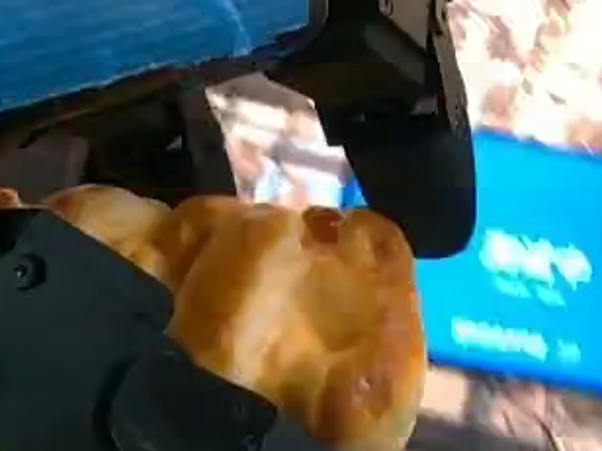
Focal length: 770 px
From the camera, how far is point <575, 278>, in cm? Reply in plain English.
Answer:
Roughly 108.6 centimetres from the viewpoint.
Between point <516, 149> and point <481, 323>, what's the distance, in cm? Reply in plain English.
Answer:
approx 25.4 centimetres
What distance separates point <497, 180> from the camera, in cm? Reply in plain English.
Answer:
Roughly 108.8 centimetres from the viewpoint.
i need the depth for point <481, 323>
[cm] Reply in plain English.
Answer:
That's 107.2 centimetres.
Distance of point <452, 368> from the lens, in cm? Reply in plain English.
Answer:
107.0 centimetres or so.
